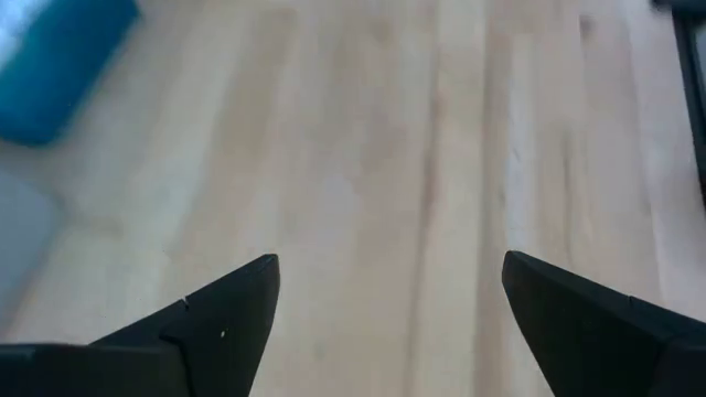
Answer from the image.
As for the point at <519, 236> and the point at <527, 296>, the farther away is the point at <519, 236>.
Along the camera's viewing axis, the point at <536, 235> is 287 mm out.
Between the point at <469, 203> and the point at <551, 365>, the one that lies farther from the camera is the point at <469, 203>.
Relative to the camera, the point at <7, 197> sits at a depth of 232 mm.
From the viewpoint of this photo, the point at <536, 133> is 319 mm away.
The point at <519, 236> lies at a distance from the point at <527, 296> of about 212 mm.
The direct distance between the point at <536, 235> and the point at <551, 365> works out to 226 mm.
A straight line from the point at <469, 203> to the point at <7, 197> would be 329 mm long.
